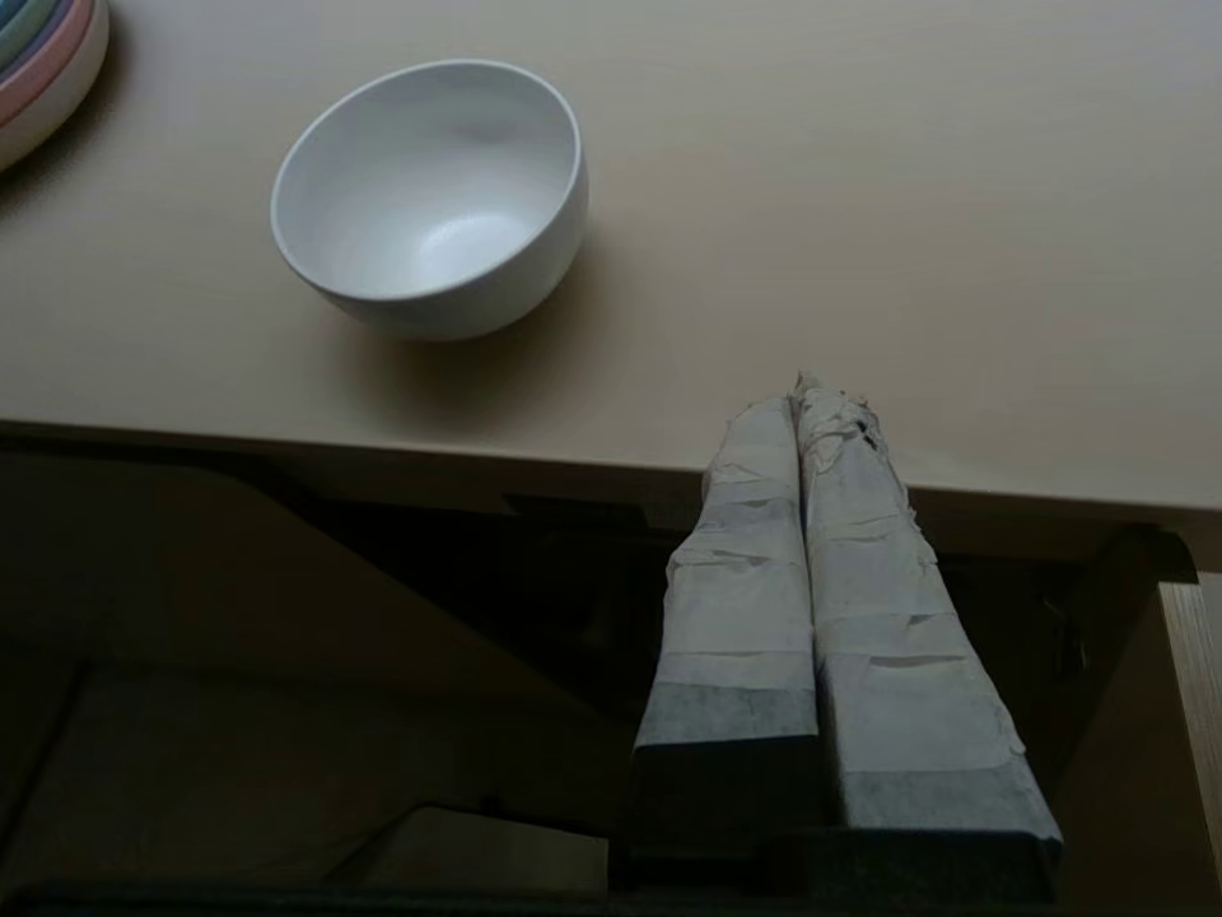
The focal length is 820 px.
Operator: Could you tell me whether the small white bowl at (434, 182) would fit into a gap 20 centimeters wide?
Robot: yep
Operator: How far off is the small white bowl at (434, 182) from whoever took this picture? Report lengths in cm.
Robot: It's roughly 35.3 centimeters from the lens.
